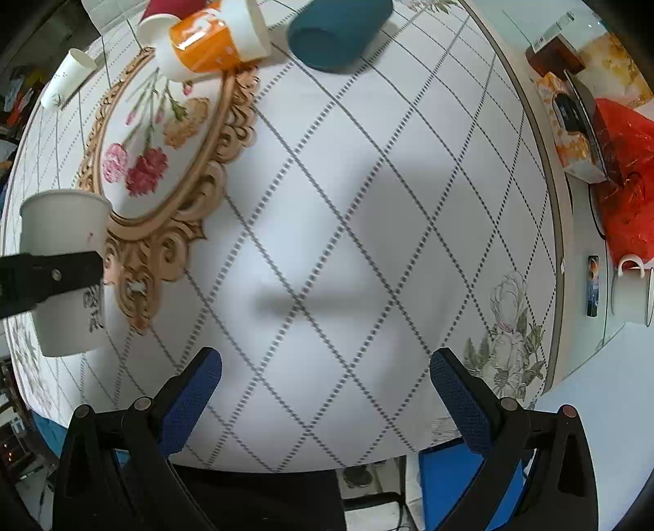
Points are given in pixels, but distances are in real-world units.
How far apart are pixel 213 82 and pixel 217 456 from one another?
0.351 meters

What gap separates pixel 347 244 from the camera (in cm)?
17.2

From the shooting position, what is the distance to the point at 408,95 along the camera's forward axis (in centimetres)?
16.9

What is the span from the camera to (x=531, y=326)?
0.179 meters

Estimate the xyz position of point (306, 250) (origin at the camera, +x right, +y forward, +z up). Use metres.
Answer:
(-0.014, 0.172, 0.018)

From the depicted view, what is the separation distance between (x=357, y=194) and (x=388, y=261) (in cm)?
5.2

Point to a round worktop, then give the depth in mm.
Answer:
[368,204], 172 mm

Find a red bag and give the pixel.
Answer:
(626, 184)

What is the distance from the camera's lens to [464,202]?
17.3cm

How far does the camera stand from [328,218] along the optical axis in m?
0.171

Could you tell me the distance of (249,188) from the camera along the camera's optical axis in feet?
0.553

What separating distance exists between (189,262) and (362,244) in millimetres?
130

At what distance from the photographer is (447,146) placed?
0.564 ft

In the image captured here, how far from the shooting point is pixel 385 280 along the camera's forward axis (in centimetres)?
17.4

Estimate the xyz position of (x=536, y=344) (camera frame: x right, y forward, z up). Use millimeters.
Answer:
(210, 179, -68)

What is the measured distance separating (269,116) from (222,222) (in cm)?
9.3
